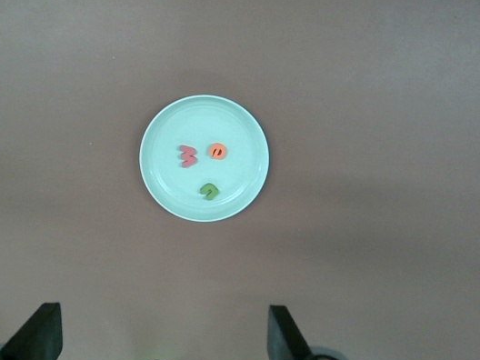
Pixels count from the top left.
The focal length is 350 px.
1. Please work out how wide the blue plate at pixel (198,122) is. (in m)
Looks like 0.198 meters.
